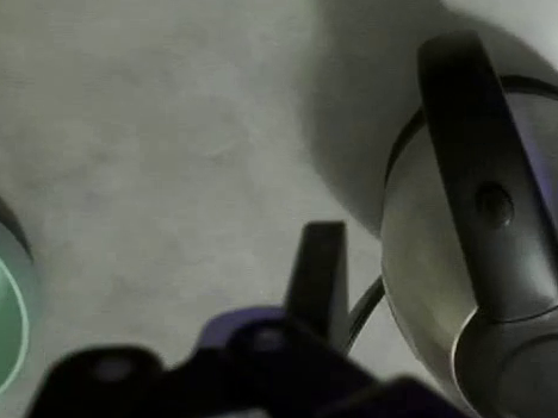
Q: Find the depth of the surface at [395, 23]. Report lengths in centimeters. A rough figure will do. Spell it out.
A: Fifty-five centimetres.
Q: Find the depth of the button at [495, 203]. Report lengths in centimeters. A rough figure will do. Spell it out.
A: Thirty-four centimetres.
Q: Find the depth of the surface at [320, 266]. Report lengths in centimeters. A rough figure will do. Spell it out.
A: Fourteen centimetres.
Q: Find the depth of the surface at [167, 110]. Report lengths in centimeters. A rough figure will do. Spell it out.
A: Sixty centimetres.
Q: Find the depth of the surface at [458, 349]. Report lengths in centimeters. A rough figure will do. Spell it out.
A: Thirty-eight centimetres.
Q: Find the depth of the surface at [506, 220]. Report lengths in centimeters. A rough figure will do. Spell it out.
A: Thirty-four centimetres.
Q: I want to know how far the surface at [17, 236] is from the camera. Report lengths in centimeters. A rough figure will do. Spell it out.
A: Sixty-five centimetres.
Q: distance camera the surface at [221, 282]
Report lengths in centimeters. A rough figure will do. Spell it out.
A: Sixty-four centimetres.
